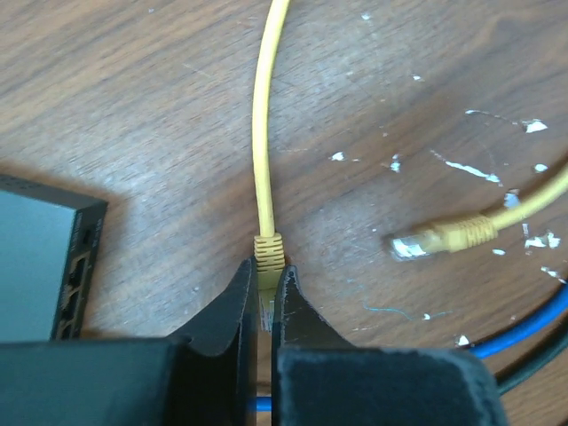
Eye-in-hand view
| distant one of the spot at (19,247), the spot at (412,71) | The spot at (412,71) |
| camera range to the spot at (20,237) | 0.119m |
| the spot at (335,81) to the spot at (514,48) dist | 0.079m |
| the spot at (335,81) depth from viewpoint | 0.143m |
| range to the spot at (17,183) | 0.131m |
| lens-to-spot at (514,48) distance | 0.147m |
